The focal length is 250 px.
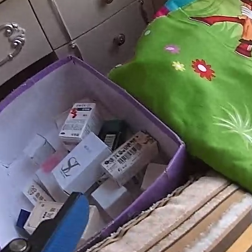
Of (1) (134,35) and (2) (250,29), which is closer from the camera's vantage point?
(2) (250,29)

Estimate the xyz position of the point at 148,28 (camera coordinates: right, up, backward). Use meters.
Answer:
(0.030, 0.145, -0.348)

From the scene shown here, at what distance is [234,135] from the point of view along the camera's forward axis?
0.23m

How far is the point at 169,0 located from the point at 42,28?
0.25m

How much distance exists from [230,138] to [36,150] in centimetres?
31.6

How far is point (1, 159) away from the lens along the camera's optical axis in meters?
0.45

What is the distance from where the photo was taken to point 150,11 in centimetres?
58.4

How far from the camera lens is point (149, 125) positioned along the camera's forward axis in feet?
1.00

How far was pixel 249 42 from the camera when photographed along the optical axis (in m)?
0.33

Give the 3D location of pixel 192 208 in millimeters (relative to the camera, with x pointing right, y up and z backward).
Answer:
(50, -64, -179)

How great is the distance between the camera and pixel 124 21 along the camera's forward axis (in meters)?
0.54

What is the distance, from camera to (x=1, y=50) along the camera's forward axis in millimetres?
433

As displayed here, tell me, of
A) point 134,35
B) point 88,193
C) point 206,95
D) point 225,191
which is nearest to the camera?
point 225,191

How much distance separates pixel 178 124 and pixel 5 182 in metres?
0.34

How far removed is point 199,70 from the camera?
29.0cm

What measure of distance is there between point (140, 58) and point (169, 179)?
166 millimetres

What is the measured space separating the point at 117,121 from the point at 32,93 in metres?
0.17

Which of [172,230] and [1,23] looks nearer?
[172,230]

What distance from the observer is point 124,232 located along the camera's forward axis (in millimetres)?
181

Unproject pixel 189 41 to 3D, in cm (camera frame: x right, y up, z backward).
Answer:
(8.3, 11.6, -31.6)

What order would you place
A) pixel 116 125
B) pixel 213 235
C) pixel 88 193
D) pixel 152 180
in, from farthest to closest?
1. pixel 116 125
2. pixel 88 193
3. pixel 152 180
4. pixel 213 235

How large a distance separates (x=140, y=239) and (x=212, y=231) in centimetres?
4.9

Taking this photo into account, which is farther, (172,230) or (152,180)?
(152,180)
